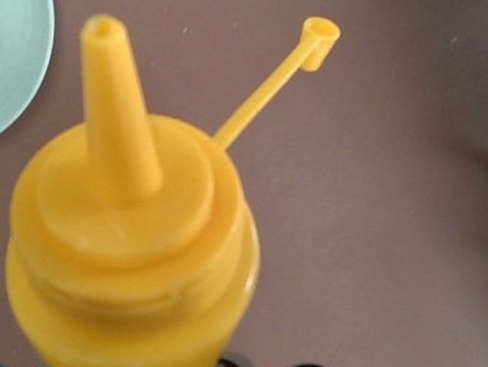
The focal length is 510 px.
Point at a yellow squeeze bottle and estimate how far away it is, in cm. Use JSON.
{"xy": [132, 256], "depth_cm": 9.2}
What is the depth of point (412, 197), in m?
0.456
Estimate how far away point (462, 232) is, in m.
0.481
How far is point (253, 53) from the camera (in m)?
0.384
